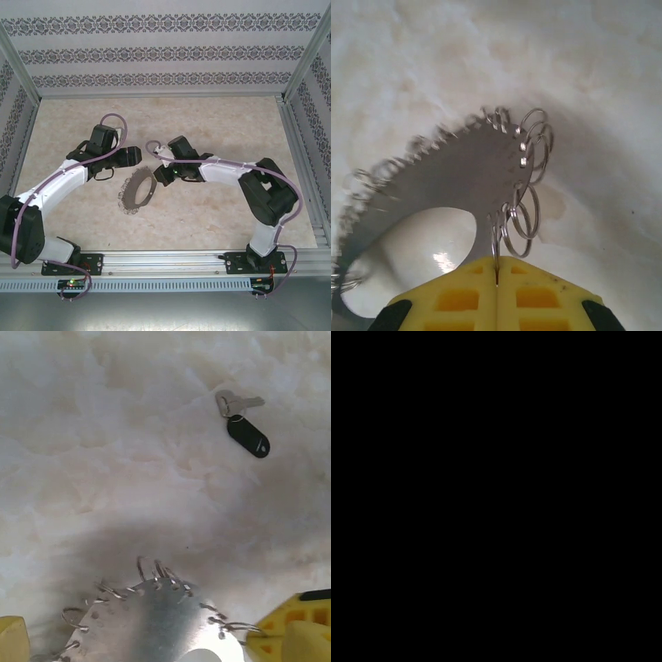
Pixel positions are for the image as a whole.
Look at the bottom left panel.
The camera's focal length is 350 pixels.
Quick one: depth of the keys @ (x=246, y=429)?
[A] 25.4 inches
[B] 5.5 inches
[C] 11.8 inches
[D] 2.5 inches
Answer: C
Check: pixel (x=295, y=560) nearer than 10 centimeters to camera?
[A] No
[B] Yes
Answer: A
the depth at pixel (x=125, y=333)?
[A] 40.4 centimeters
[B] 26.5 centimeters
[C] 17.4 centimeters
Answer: B
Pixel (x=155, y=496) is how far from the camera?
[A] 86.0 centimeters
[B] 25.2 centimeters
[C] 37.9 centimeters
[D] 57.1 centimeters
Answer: B
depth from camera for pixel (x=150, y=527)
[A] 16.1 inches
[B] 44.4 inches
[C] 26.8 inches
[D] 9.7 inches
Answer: D
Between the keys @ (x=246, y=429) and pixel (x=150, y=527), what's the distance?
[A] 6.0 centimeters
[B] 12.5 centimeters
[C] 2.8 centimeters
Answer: B
